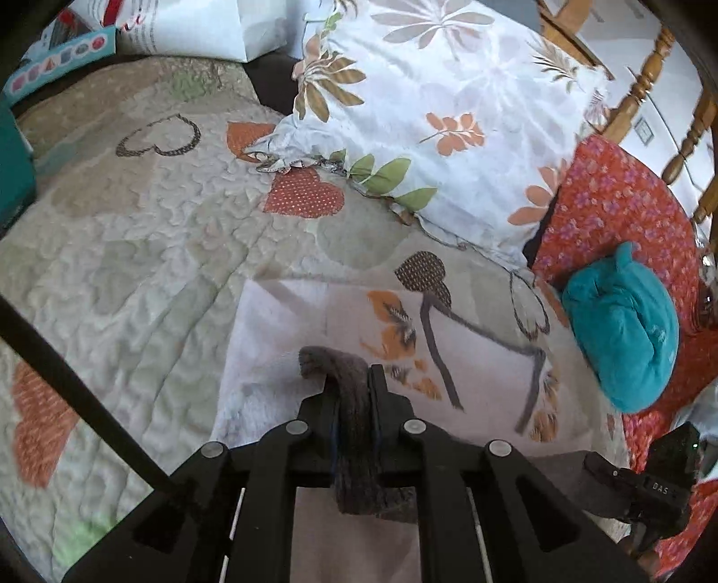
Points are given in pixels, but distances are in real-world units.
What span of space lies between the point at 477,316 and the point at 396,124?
0.786 feet

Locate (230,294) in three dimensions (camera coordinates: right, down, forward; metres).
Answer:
(-0.088, -0.004, 0.183)

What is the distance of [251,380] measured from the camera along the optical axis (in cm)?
14.9

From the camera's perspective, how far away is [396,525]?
13.5 cm

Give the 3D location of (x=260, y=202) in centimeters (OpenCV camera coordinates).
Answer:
(-8.9, -9.3, 23.8)

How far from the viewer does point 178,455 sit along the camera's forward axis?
0.365 ft

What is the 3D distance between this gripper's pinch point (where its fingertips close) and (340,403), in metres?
0.032

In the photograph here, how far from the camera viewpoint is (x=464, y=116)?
260 millimetres

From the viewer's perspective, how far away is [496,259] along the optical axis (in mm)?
362

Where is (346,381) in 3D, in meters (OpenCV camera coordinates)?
(-0.003, 0.033, 0.109)

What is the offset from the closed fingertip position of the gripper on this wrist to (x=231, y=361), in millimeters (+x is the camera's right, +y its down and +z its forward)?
(-76, 3, 24)

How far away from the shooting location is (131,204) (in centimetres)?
16.7

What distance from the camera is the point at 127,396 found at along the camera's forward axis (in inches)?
4.36

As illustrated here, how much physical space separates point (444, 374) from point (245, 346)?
163mm

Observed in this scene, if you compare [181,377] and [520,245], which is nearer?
[181,377]

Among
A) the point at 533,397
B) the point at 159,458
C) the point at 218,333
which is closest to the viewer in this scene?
the point at 159,458

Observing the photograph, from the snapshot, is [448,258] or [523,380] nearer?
[523,380]

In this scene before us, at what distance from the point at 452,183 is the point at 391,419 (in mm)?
298

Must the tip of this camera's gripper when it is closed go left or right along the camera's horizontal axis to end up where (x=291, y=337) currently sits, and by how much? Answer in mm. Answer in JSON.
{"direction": "left", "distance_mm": 42}

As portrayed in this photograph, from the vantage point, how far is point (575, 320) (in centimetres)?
38.8

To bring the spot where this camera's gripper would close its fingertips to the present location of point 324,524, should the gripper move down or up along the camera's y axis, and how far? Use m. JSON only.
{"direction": "down", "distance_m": 0.097}

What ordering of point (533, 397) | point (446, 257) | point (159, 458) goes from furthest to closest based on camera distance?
point (446, 257), point (533, 397), point (159, 458)

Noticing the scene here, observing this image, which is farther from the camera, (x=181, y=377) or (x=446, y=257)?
(x=446, y=257)

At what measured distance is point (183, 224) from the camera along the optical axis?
18.5 cm

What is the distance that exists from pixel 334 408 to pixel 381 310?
150 millimetres

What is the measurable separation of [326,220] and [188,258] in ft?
0.458

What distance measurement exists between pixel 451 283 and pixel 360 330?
0.139 metres
